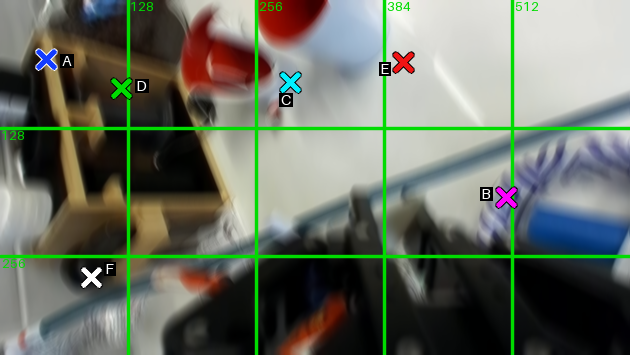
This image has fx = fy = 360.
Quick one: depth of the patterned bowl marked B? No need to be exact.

Looks like 266 mm.

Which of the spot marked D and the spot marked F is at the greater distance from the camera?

The spot marked D is the farther one.

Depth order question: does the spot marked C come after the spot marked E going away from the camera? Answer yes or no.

yes

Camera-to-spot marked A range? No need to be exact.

About 436 mm.

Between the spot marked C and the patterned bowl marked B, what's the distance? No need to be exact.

My estimate is 271 mm.

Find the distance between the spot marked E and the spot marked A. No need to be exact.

~421 mm

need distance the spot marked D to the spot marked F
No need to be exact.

Best guess: 295 mm.

